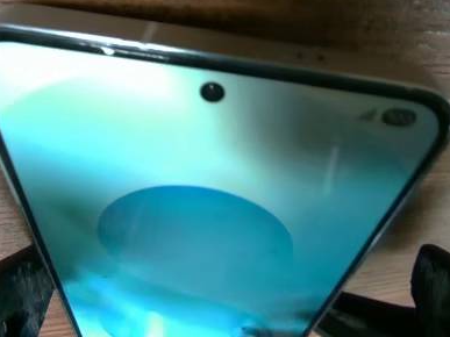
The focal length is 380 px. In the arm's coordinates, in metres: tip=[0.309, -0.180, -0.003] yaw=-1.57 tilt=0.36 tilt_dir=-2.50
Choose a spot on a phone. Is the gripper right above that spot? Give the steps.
Phone: pixel (218, 156)
Going straight down, the gripper lands at: (234, 262)
Gap right in the image ≈ -0.003 m
Gap up in the image ≈ 0.042 m
Image right, in the arm's axes = (cos(yaw), sin(yaw)) = (cos(-1.57), sin(-1.57)) = (0.001, -1.000)
Image up, in the arm's axes = (-sin(yaw), cos(yaw)) = (1.000, 0.001)
Move = gap right · image right + gap up · image up = -0.003 · (0.001, -1.000) + 0.042 · (1.000, 0.001) = (0.042, 0.003) m
New position = tip + move = (0.309, -0.180) + (0.042, 0.003) = (0.351, -0.177) m
Length of the move = √(0.042² + 0.003²) = 0.042 m
Lined up (within 0.02 m)? 0.042 ≥ 0.02, so no
